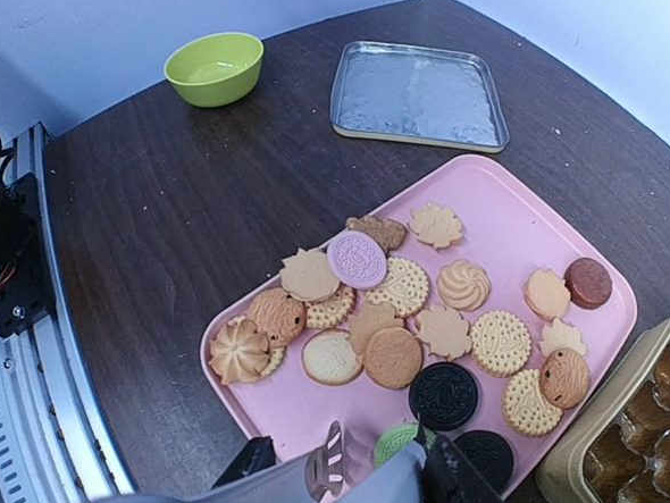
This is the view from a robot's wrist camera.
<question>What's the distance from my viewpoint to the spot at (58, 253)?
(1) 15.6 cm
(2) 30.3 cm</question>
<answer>(2) 30.3 cm</answer>
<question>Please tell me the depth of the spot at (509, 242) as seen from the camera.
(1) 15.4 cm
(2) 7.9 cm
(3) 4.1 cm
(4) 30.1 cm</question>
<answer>(4) 30.1 cm</answer>
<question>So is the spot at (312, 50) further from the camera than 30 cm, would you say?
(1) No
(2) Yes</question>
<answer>(2) Yes</answer>
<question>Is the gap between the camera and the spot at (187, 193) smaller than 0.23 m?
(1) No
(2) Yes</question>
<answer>(1) No</answer>
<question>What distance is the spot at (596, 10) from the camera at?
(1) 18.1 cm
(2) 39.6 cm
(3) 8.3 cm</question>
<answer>(2) 39.6 cm</answer>
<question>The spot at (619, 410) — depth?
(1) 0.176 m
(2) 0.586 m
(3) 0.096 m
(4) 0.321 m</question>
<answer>(1) 0.176 m</answer>
